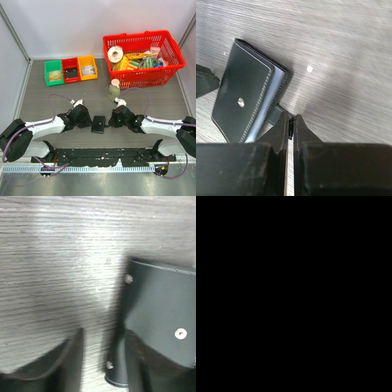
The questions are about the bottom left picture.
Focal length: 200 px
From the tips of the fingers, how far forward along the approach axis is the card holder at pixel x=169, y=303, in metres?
0.019 m
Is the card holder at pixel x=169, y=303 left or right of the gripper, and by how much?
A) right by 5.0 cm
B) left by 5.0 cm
A) right by 5.0 cm
